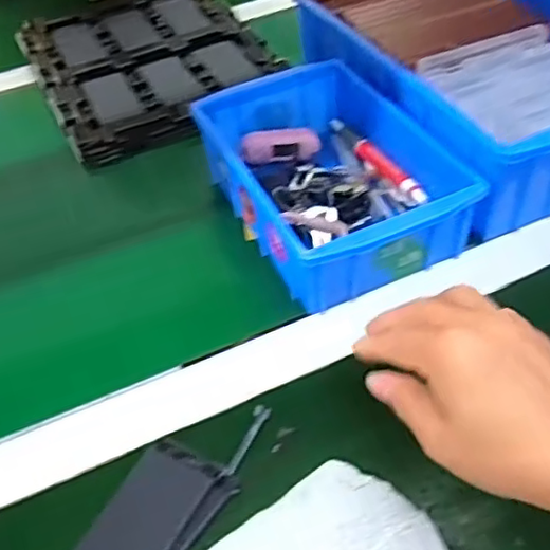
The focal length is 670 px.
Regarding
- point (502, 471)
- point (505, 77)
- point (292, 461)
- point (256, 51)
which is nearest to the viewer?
point (502, 471)

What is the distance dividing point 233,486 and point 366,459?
73mm

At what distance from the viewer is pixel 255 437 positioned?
0.37 metres

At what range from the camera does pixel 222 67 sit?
0.64 meters

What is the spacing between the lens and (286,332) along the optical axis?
436mm

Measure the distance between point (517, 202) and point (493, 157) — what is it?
0.05m

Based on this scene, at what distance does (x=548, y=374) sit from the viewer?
0.984ft

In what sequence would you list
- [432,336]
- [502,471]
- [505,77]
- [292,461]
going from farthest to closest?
[505,77]
[292,461]
[432,336]
[502,471]

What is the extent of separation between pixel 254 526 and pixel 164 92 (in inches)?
16.56

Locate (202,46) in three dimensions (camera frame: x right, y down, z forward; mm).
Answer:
(-73, -230, 674)

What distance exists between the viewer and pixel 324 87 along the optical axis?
1.816ft

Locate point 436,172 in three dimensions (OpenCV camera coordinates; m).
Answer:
(0.113, -0.072, 0.477)

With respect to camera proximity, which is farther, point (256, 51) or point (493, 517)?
point (256, 51)

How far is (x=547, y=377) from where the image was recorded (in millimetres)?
298

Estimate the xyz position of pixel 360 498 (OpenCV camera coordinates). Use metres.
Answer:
(0.044, 0.116, 0.349)

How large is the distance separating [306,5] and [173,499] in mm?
419

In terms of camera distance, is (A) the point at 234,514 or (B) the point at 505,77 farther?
(B) the point at 505,77

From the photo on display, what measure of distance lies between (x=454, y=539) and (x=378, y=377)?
0.09m

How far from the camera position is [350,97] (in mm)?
544

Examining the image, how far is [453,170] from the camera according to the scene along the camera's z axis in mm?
459

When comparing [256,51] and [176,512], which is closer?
[176,512]

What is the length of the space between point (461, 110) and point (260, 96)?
0.534 ft

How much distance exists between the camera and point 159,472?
0.36m
